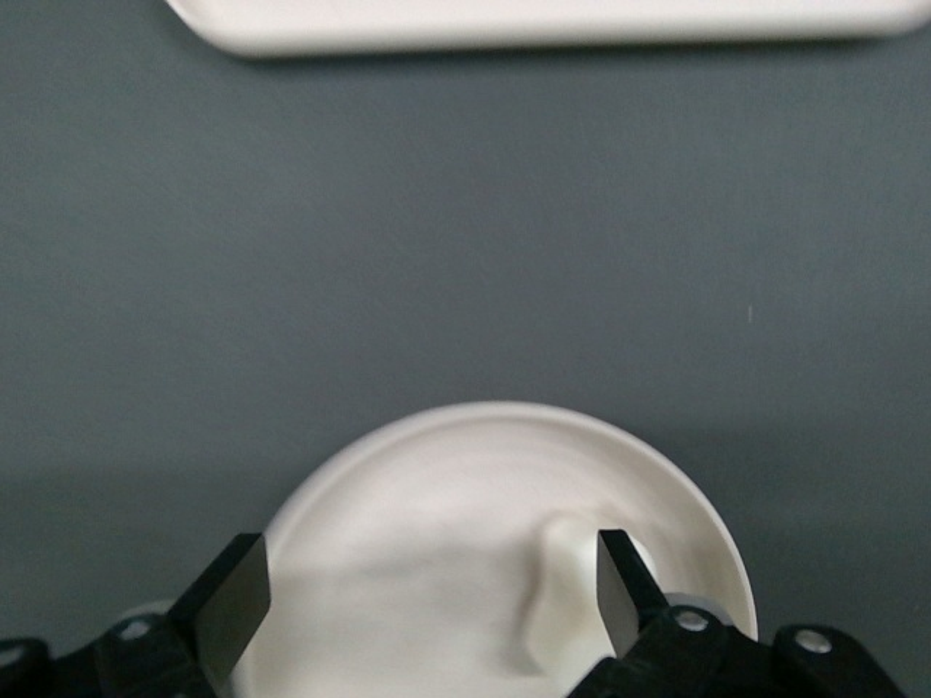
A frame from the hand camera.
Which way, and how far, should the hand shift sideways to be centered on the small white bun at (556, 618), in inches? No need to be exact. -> Just about 2in right.
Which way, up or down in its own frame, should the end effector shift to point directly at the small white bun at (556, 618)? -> Shift down.
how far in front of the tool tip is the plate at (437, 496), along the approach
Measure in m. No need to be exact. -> It's 0.06m.
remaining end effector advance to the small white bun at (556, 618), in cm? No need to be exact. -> Estimated 6cm.
